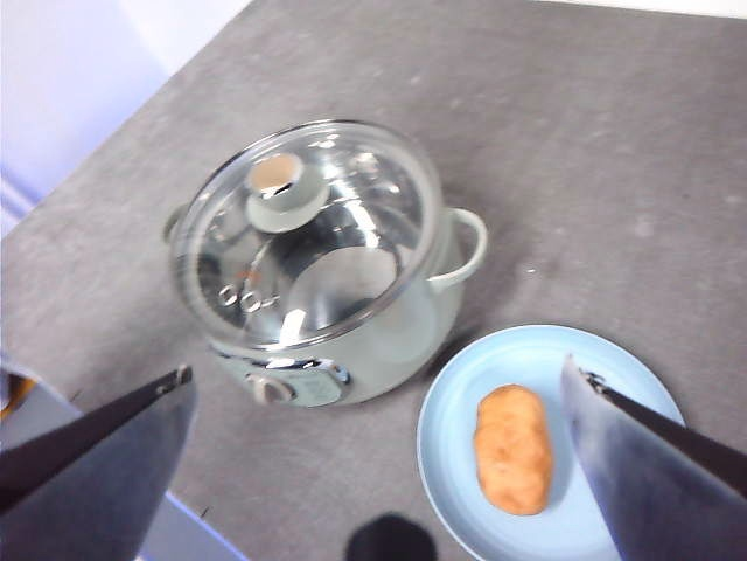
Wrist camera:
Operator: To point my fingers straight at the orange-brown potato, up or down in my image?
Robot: Shift down.
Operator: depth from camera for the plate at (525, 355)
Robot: About 0.463 m from the camera.
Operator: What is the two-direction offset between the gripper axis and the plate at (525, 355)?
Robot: Shift 0.126 m right and 0.158 m down.
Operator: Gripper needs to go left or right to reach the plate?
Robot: Right!
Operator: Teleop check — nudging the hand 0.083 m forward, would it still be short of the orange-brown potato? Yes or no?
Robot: yes
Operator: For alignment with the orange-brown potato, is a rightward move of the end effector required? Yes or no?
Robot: yes
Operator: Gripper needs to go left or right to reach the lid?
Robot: That's left.
